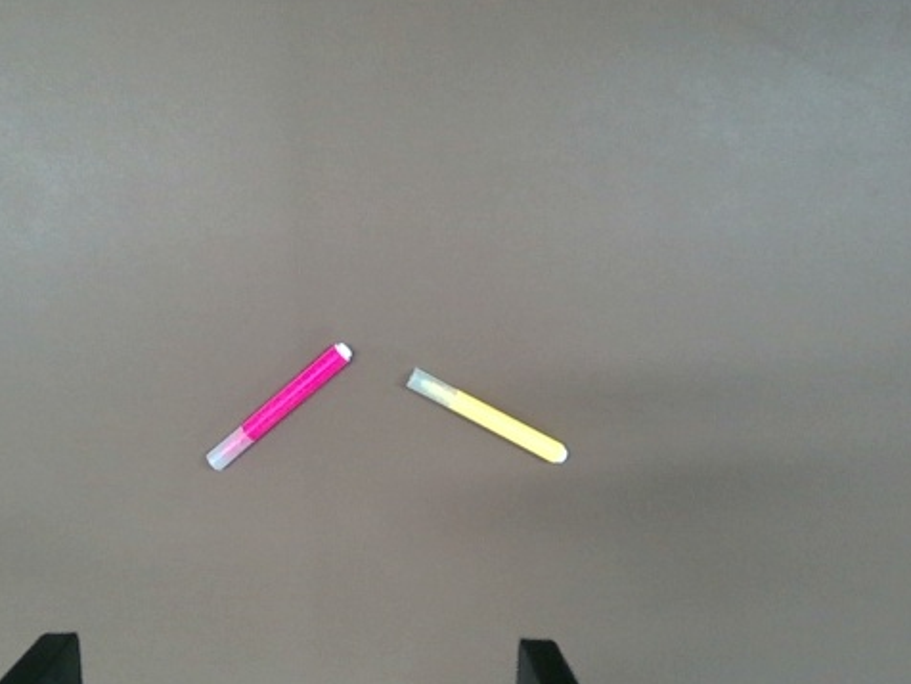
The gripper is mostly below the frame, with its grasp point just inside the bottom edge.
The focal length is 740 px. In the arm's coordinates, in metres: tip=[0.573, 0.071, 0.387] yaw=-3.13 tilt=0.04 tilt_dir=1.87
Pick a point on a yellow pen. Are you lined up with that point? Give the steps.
Yellow pen: pixel (488, 418)
Spot straight below the gripper: (331, 383)
Offset right in the picture ≈ 0.117 m
Offset up in the picture ≈ -0.027 m
Picture right, in the arm's axes = (cos(yaw), sin(yaw)) = (cos(-3.13), sin(-3.13)) = (-1.000, -0.012)
Picture up, in the arm's axes = (-sin(yaw), cos(yaw)) = (0.012, -1.000)
Move = offset right × picture right + offset up × picture up = 0.117 × (-1.000, -0.012) + (-0.027) × (0.012, -1.000) = (-0.117, 0.026) m
New position = tip + move = (0.573, 0.071) + (-0.117, 0.026) = (0.456, 0.097) m
Length of the move = √((-0.117)² + 0.026²) = 0.120 m
Lined up (within 0.02 m)? 0.120 ≥ 0.02, so no
